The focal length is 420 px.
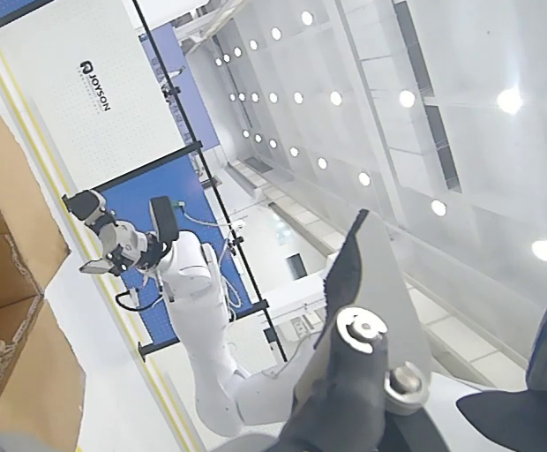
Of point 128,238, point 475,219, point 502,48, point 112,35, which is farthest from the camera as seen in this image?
point 475,219

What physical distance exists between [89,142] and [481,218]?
4732 millimetres

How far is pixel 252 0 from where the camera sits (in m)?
7.063

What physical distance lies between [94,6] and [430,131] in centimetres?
444.5

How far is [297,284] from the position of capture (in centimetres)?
656.0

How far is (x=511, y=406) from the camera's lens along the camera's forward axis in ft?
1.671

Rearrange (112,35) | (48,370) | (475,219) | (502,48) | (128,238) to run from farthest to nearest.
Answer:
1. (475,219)
2. (502,48)
3. (112,35)
4. (128,238)
5. (48,370)

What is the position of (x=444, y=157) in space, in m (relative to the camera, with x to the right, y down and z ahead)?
(2.049, -0.859, 5.945)

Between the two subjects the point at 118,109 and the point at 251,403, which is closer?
the point at 251,403

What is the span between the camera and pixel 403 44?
18.022 ft

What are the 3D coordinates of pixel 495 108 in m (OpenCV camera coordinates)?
(2.248, -1.232, 5.051)

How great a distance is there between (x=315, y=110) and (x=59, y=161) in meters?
5.112

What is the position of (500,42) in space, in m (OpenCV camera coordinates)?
(2.179, -1.790, 4.686)

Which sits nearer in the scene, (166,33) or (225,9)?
(166,33)

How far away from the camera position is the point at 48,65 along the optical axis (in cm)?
271.0

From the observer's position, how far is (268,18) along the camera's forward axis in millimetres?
7061

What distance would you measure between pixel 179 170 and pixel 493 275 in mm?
4428

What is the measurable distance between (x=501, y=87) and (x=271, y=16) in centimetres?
370.7

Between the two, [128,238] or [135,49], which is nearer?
[128,238]

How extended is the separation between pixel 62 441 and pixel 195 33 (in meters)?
7.358

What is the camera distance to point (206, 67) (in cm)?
704.7

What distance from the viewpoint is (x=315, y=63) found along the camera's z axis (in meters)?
6.800

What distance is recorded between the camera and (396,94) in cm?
589.4
